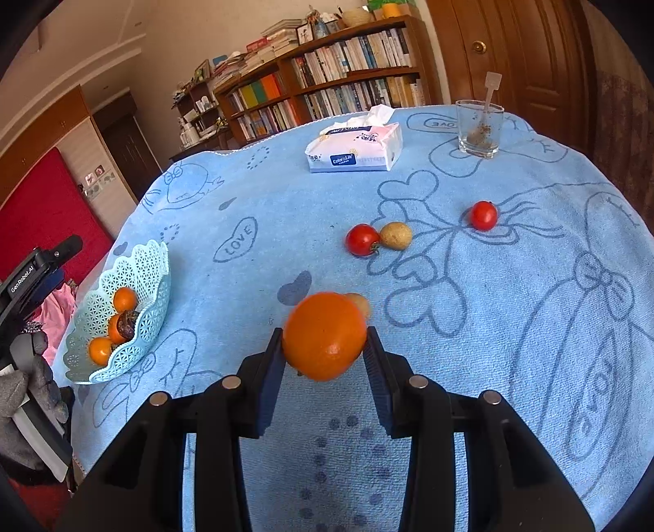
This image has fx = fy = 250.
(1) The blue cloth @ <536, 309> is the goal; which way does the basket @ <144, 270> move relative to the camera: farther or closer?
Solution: closer
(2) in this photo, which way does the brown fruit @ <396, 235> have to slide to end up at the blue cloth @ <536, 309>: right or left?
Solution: right
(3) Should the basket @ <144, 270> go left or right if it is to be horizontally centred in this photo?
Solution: right
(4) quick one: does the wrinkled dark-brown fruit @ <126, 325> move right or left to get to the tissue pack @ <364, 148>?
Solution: right
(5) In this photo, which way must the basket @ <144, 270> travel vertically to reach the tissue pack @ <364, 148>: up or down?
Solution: up
